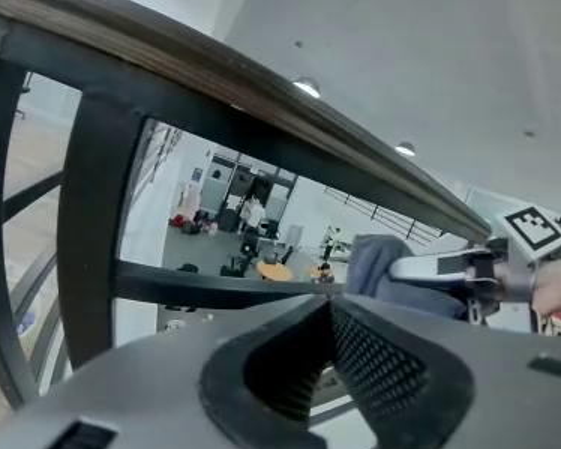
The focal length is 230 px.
From the look of it, the rail at pixel 216,72 is 18 centimeters from the camera.
The distance from the camera to the cloth at pixel 381,278 is 23 centimeters.
The image puts the spot at 441,200 at a depth of 40 centimeters.
Between the spot at 441,218 and the spot at 363,248, the one more in the foreground is the spot at 363,248.
The estimated depth of the spot at 441,289 from the camera is 20 centimeters.
Depth-wise, of the spot at 369,257 and the spot at 392,158, the nearer is the spot at 369,257.
The camera sees the spot at 161,35 at a depth of 15 centimeters.
The direct distance between the spot at 441,200 and the cloth at pixel 381,278 works out to 30 centimeters.
